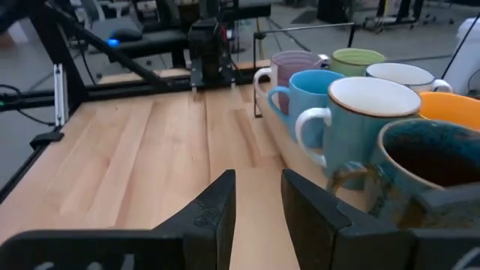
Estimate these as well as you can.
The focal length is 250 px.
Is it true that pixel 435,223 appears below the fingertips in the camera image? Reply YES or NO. YES
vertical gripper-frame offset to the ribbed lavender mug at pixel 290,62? up 26 mm
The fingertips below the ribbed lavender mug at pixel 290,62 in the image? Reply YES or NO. YES
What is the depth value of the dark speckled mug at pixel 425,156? ~246 mm
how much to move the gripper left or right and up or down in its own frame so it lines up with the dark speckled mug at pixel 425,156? right 180 mm and down 49 mm
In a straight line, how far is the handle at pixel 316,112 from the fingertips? ~196 mm
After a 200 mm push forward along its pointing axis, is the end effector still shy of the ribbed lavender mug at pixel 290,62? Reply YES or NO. YES
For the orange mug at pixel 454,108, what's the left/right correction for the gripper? right 257 mm
